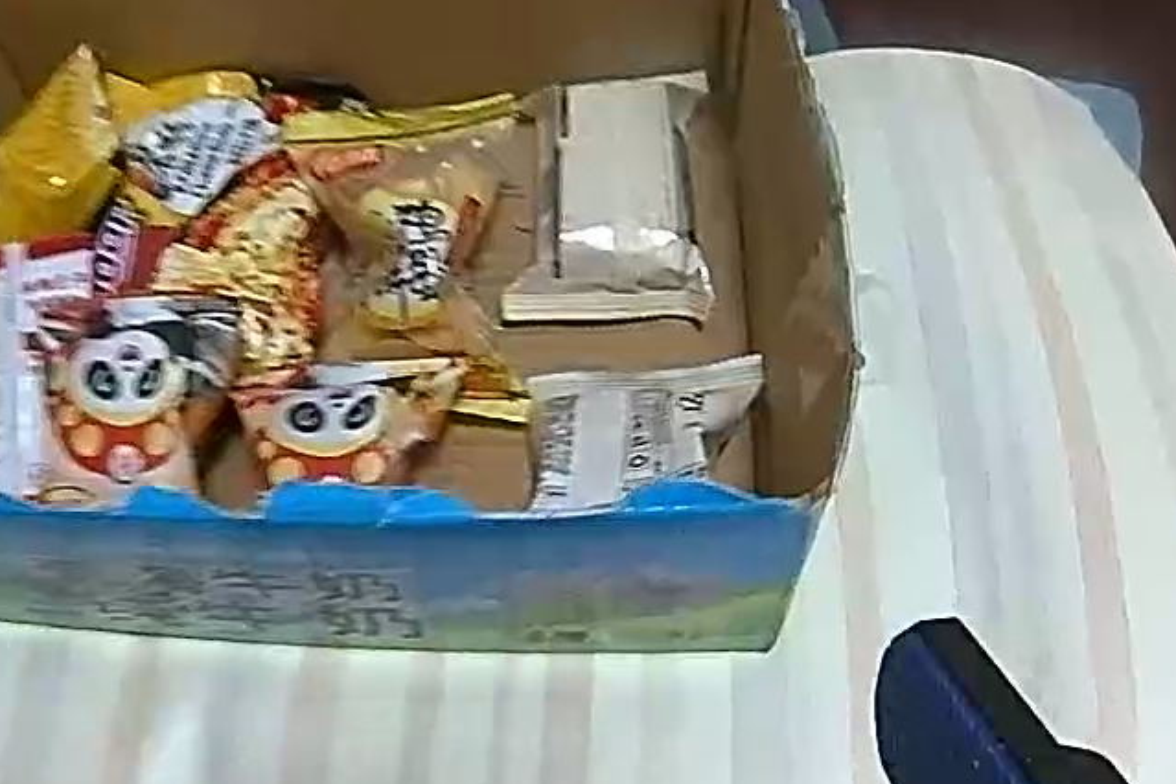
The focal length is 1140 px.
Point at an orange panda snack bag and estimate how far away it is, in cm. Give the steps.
Location: (357, 424)
Opposite edges: (245, 431), (444, 419)
Span in the image = √((444 − 245)² + (431 − 419)²) = 199 px
True span ≈ 6.3 cm
Distance from the camera = focal length × true span / span in the image = 1140 × 6.3 / 199 = 36.1 cm
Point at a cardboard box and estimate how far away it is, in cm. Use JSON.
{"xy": [418, 0], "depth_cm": 44.1}
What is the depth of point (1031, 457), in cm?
34.3
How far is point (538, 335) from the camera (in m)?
0.408
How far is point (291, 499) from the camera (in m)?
0.268
